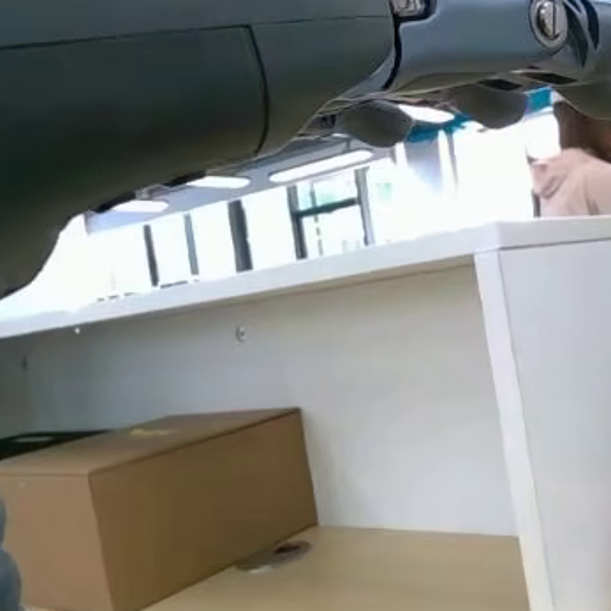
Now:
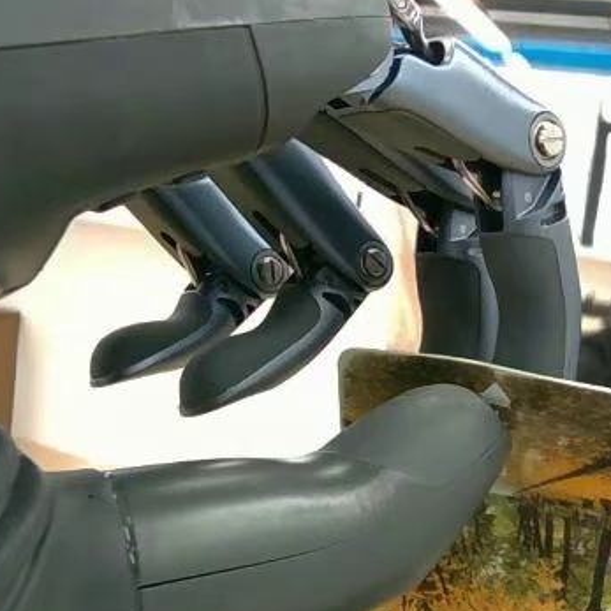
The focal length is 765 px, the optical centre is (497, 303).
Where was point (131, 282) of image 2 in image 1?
[381, 358]
